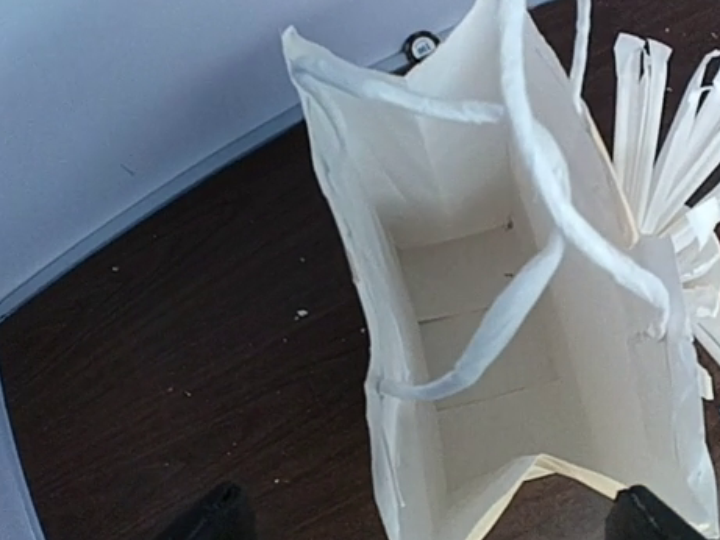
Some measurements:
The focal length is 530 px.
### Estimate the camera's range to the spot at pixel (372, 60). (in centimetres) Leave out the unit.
52.1

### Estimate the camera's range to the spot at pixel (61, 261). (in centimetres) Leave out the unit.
53.4

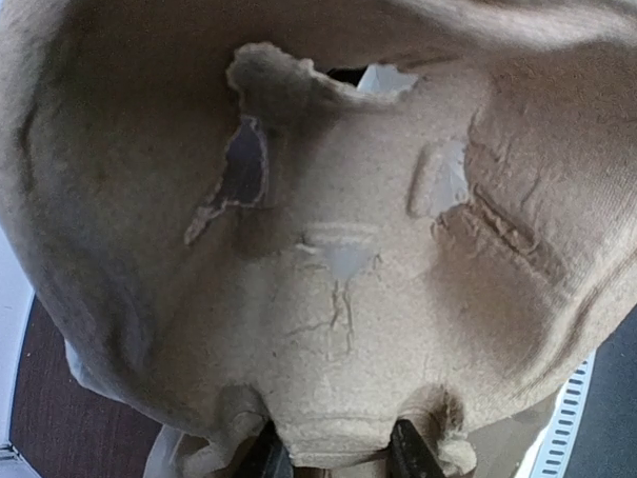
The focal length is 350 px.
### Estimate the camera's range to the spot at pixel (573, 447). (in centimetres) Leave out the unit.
25.4

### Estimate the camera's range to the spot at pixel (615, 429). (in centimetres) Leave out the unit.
24.5

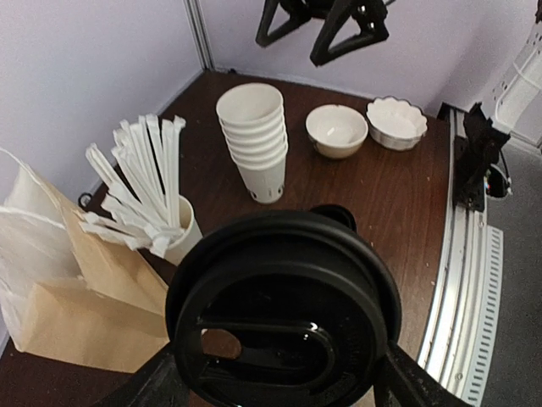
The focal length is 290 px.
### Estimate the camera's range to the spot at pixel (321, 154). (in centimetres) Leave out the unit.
55.4

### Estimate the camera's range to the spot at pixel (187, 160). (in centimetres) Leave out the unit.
57.7

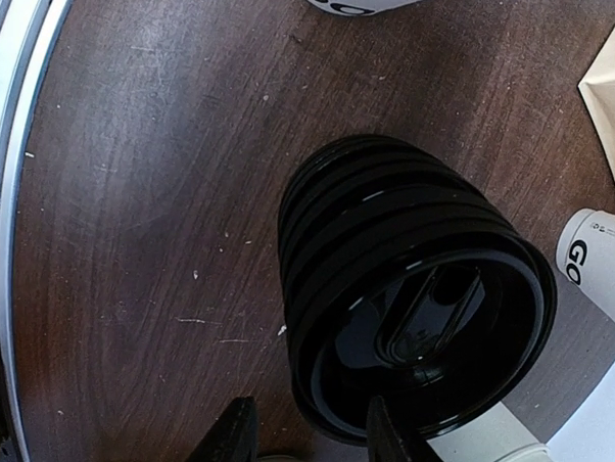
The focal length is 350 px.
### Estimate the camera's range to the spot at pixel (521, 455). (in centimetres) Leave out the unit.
14.5

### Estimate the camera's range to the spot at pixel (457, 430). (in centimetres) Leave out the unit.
18.2

